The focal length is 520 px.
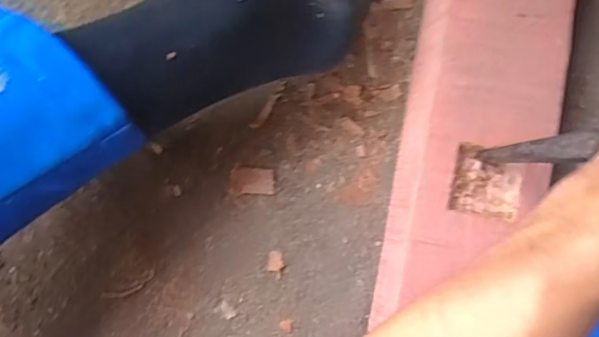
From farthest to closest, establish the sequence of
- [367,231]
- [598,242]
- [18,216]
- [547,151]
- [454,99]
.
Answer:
[367,231] → [454,99] → [547,151] → [18,216] → [598,242]

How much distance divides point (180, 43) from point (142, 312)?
0.206 metres

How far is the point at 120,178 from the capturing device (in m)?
0.392

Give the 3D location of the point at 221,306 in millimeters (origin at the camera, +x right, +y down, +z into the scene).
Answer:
(-60, 106, 397)

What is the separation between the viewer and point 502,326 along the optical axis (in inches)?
6.94

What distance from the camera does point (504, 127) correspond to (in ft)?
1.240

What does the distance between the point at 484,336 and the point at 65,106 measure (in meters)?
0.227

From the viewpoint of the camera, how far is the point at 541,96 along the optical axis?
1.244 ft

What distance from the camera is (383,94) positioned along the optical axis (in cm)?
43.1

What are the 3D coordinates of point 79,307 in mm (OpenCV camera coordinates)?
(-161, 102, 381)

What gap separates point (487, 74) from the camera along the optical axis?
378 mm

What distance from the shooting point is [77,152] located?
0.277 metres

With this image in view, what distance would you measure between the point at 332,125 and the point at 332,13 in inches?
4.20

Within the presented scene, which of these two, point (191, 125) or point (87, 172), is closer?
point (87, 172)

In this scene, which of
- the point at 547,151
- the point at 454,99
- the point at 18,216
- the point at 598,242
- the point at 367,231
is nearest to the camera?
the point at 598,242

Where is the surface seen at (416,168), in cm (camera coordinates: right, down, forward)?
(8.5, 0.0, 38.0)

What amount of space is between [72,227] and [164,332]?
10.4 centimetres

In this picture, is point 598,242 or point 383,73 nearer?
point 598,242

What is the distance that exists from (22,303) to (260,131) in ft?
0.709

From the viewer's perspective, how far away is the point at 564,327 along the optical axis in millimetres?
177

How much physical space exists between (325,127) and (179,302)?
0.585 ft

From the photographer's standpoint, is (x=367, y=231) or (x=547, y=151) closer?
(x=547, y=151)

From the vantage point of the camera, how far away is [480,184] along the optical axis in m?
0.386
